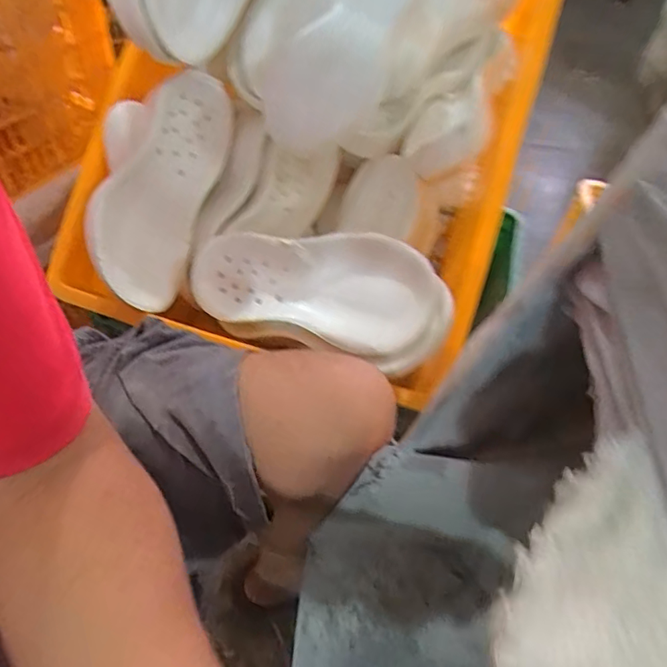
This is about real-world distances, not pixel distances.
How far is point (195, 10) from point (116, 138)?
16.4 cm

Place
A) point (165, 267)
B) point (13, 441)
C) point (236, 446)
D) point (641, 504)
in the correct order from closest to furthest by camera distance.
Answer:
point (641, 504) < point (13, 441) < point (236, 446) < point (165, 267)

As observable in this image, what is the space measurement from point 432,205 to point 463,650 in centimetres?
52.0

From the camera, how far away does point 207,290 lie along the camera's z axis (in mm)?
610

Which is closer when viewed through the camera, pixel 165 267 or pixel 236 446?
pixel 236 446

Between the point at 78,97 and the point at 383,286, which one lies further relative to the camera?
the point at 78,97

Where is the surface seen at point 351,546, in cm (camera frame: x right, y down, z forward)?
(2.0, 23.5, 57.2)

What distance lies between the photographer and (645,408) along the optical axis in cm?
15.1

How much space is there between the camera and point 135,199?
0.587 metres

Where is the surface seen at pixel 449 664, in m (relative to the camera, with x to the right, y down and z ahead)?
(0.122, 0.349, 0.546)

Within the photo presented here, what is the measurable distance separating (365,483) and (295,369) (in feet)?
0.398

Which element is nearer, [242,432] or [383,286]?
[242,432]

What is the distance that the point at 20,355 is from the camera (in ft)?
0.782

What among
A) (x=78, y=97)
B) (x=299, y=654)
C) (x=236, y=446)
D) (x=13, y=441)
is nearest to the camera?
(x=13, y=441)

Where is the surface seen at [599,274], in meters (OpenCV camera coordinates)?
(0.096, -0.021, 0.187)

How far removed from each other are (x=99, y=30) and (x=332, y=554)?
2.822 ft

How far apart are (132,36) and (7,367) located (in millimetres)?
444

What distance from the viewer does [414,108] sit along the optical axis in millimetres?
780

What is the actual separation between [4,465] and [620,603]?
0.839ft

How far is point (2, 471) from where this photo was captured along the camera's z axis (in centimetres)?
24.8

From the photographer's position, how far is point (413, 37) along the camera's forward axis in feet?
2.327

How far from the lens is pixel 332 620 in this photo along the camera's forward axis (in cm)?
54.4

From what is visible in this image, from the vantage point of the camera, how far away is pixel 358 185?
71.4 centimetres
